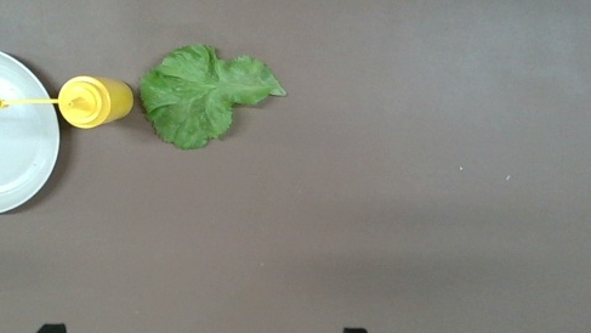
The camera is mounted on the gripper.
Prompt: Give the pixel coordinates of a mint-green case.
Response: No mint-green case in view

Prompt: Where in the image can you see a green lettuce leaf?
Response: 204,95

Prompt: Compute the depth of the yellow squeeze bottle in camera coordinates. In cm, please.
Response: 42.1 cm

